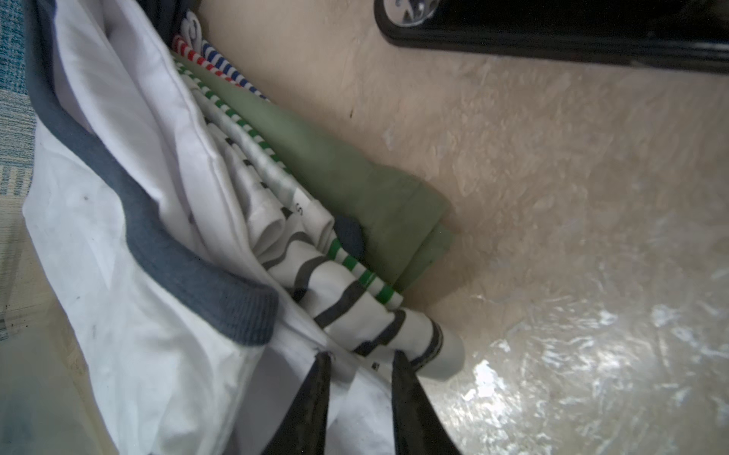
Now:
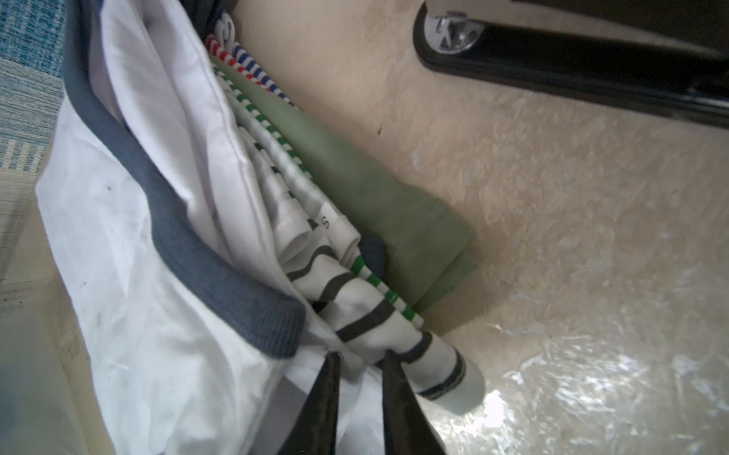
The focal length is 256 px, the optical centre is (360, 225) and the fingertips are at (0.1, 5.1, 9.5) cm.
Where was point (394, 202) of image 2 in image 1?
[368, 183]
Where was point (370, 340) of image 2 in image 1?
[344, 324]
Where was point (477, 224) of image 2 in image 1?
[452, 197]
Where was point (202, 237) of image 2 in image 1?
[174, 234]
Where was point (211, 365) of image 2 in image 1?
[190, 360]
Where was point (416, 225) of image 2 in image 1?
[390, 203]
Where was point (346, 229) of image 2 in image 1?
[319, 214]
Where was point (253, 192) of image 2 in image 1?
[224, 186]
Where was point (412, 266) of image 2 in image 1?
[389, 244]
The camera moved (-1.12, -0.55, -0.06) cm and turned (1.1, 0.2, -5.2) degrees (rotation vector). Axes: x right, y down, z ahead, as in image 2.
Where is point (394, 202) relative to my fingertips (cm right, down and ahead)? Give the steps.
In image 1: (368, 183)
Lens distortion: small
Corrected for the turn = (368, 183) rotated by (-1.1, -0.2, 5.2) degrees = (371, 189)
Shift in x = 371 − 394 = -23 px
Pixels from centre = 371 − 360 = 11 px
Depth = (focal length × move right − pixels from centre × move ahead) ÷ shift = (256 × (-1.12) − 11 × (-0.06)) ÷ (-23) = (-286.72 − (-0.66)) ÷ (-23) = -286.06 ÷ (-23) = 12.4 cm
Right of the camera = (x − centre x) × depth ÷ focal length = (394 − 360) × 12.4 ÷ 256 = 1.6 cm
Down from the camera = (y − centre y) × depth ÷ focal length = (202 − 225) × 12.4 ÷ 256 = -1.1 cm
Offset = (right, down, depth) − fingertips = (1.6, -1.1, 12.4) − (0.1, 5.1, 9.5) = (1.5, -6.2, 2.9) cm
If I closed now, would that point be between the fingertips? no
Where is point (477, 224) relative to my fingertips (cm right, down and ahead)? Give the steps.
In image 1: (452, 197)
Lens distortion: small
Corrected for the turn = (452, 197) rotated by (-1.1, -0.2, 5.2) degrees = (453, 210)
Shift in x = 453 − 477 = -24 px
Pixels from centre = 453 − 360 = 93 px
Depth = (focal length × move right − pixels from centre × move ahead) ÷ shift = (256 × (-1.12) − 93 × (-0.06)) ÷ (-24) = (-286.72 − (-5.58)) ÷ (-24) = -281.14 ÷ (-24) = 11.7 cm
Right of the camera = (x − centre x) × depth ÷ focal length = (477 − 360) × 11.7 ÷ 256 = 5.3 cm
Down from the camera = (y − centre y) × depth ÷ focal length = (224 − 225) × 11.7 ÷ 256 = 0.0 cm
Offset = (right, down, depth) − fingertips = (5.3, 0.0, 11.7) − (0.1, 5.1, 9.5) = (5.2, -5.1, 2.2) cm
If I closed now, would that point be between the fingertips? no
